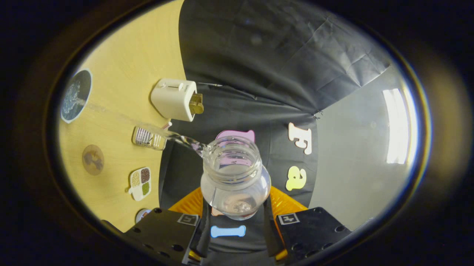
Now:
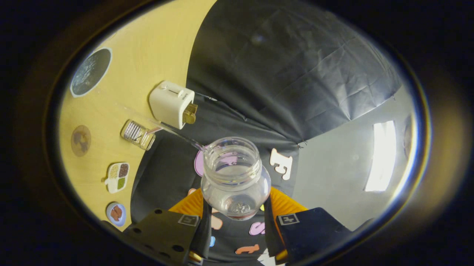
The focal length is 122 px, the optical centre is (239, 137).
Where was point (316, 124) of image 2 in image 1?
[328, 93]
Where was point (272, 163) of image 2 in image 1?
[291, 138]
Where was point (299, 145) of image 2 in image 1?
[315, 115]
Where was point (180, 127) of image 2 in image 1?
[190, 119]
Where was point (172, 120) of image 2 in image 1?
[180, 114]
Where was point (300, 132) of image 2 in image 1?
[314, 102]
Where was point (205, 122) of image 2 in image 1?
[215, 108]
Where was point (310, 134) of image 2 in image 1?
[324, 104]
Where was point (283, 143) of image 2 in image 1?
[299, 116]
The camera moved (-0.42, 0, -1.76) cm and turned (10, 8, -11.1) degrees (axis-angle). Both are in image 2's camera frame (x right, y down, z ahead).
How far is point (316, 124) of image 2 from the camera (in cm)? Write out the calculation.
Match in image 1: (328, 93)
Lens distortion: too large to triangulate
Estimated depth ≈ 96.4 cm
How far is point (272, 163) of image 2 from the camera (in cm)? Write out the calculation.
Match in image 1: (291, 138)
Lens distortion: too large to triangulate
Estimated depth ≈ 103.7 cm
